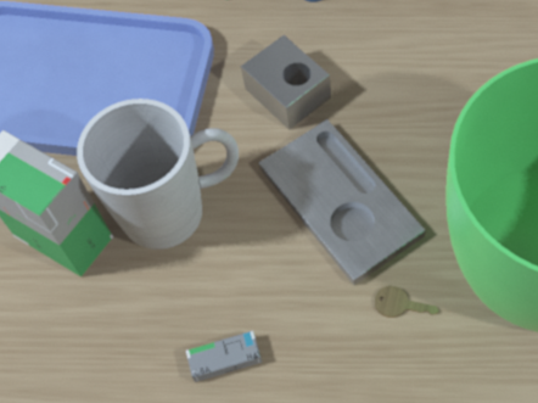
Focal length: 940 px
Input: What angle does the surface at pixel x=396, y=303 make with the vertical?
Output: Around 90 degrees
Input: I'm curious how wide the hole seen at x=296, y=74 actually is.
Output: Around 0.025 metres
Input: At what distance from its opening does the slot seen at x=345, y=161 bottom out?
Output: Around 0.009 metres
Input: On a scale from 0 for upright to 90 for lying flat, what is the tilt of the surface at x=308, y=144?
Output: Around 90 degrees
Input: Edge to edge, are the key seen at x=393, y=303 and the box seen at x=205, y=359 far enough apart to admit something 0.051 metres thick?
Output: Yes
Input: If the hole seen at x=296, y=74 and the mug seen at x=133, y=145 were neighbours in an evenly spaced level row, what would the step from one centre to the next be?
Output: Around 0.162 metres
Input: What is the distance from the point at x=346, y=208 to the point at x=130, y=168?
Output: Around 0.182 metres
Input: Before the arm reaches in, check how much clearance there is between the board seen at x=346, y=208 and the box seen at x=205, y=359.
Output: Around 0.088 metres
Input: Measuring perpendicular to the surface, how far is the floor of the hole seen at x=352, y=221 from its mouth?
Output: Around 0.010 metres
